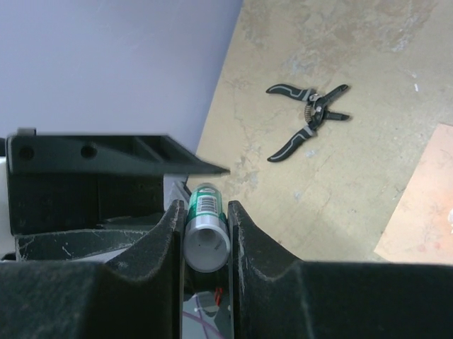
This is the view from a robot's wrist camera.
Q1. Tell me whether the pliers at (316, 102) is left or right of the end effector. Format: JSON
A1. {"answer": "right"}

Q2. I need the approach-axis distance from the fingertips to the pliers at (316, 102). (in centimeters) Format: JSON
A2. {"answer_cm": 30.0}

